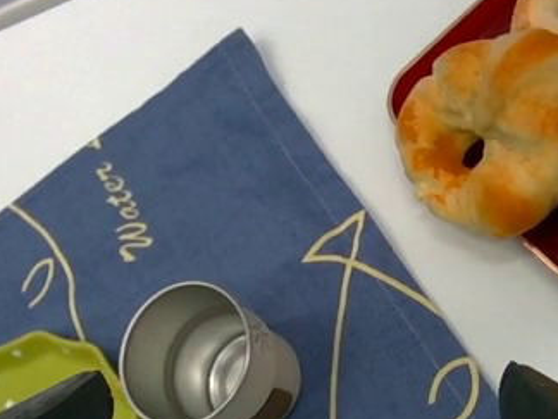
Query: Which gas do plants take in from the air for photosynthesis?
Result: Carbon dioxide
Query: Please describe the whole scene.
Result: A blue cloth with pale yellow line drawings and lettering lies on a white surface, with a shiny metal cup and part of a green dish at the bottom left. At the right, baked bread with a hole in the middle sits on a red tray. Dark gripper tips show at the bottom corners.
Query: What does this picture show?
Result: It shows a metal cup and part of a green dish on a blue cloth, with golden-brown ring-shaped bread on a red tray nearby.
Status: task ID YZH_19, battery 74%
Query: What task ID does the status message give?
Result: YZH_19
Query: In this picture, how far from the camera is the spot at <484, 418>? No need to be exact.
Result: 35 cm.
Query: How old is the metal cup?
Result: I can't tell its age from the photo.
